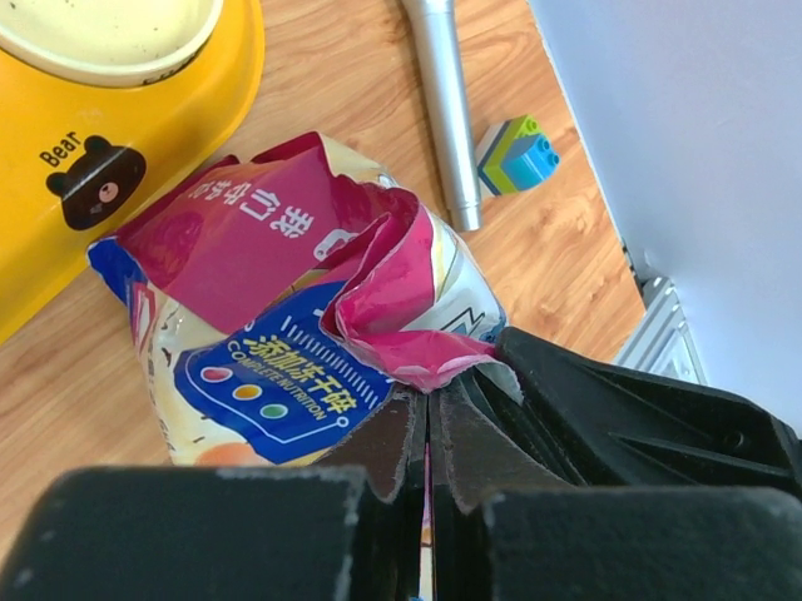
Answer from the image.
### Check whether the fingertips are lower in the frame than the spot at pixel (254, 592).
No.

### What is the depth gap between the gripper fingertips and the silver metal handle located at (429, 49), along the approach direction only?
34.4 cm or so.

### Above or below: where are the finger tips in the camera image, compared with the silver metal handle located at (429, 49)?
In the camera image, the finger tips are below the silver metal handle located at (429, 49).

